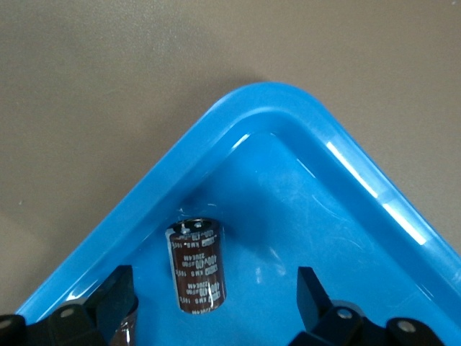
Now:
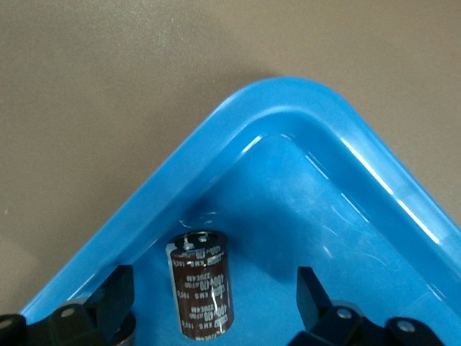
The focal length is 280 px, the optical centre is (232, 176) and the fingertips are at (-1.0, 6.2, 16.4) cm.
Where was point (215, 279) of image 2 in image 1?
[209, 259]
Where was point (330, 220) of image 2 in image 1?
[312, 208]
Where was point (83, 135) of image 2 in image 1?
[90, 133]
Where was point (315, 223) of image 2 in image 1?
[298, 210]
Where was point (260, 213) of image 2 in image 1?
[249, 202]
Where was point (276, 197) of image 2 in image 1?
[263, 187]
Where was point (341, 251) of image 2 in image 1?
[321, 236]
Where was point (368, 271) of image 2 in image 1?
[346, 254]
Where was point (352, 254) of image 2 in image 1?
[332, 239]
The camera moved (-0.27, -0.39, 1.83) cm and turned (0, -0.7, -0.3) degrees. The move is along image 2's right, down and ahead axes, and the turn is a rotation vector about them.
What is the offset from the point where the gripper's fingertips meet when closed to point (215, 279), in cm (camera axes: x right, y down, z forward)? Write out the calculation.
In image 1: (209, 259)
Lens distortion: small
Corrected for the turn = (209, 259) rotated by (0, 0.7, 0.3) degrees = (212, 259)
Parallax in y = 259 - 279 = -20 px
Pixels from centre = 259 - 176 = 83 px
Depth = (focal length * move down - pixels from centre * move ahead) / parallax = (280 * (-0.39) - 83 * 1.83) / (-20) = (-109.2 - 151.89) / (-20) = -261.09 / (-20) = 13.1 cm
Right of the camera = (x - centre x) * depth / focal length = (215 - 232) * 13.1 / 280 = -0.8 cm
Down from the camera = (y - centre y) * depth / focal length = (279 - 176) * 13.1 / 280 = 4.8 cm
From the fingertips = (right, down, depth) - fingertips = (-0.8, 4.8, 13.1) - (-1.0, 6.2, 16.4) = (0.2, -1.4, -3.3) cm
If I closed now, would that point be between the fingertips? maybe
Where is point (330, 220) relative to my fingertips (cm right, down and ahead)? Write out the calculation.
In image 1: (312, 208)
Lens distortion: small, but the shift is too small to rely on once the turn is undone
Depth ~ 14.8 cm
Right of the camera = (x - centre x) * depth / focal length = (330 - 232) * 14.8 / 280 = 5.2 cm
Down from the camera = (y - centre y) * depth / focal length = (220 - 176) * 14.8 / 280 = 2.3 cm
From the fingertips = (right, down, depth) - fingertips = (5.2, 2.3, 14.8) - (-1.0, 6.2, 16.4) = (6.2, -3.9, -1.6) cm
If I closed now, would that point be between the fingertips? no
